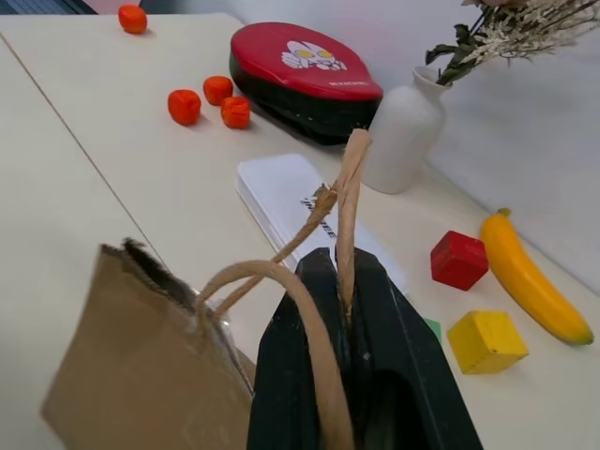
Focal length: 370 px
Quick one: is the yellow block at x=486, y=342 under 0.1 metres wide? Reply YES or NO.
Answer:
YES.
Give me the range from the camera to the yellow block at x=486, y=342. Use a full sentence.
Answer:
The yellow block at x=486, y=342 has a depth from the camera of 30.6 centimetres.
